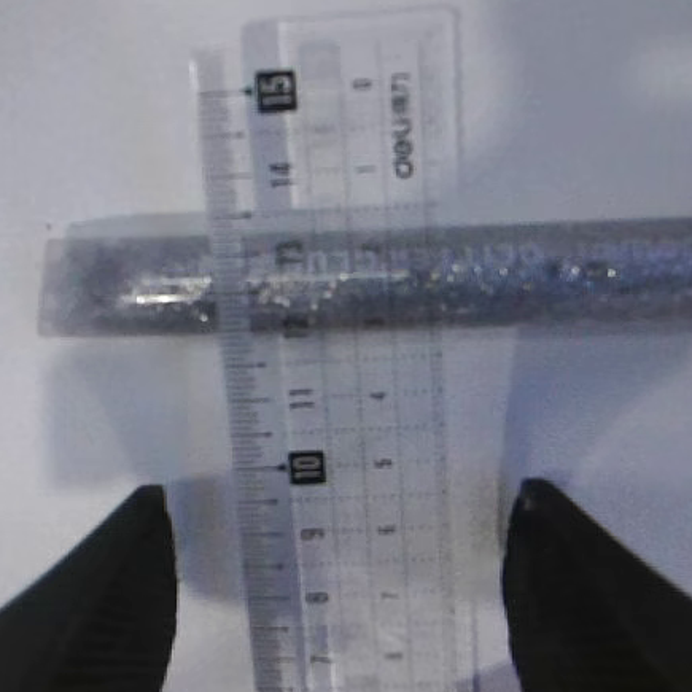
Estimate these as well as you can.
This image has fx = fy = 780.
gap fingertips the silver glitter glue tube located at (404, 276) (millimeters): 38
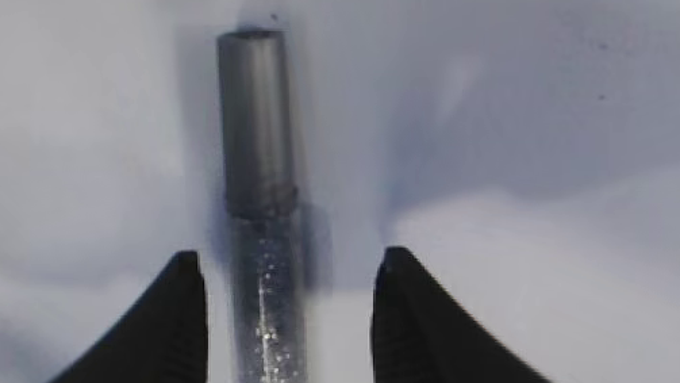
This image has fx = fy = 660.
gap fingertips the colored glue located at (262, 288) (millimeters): 9
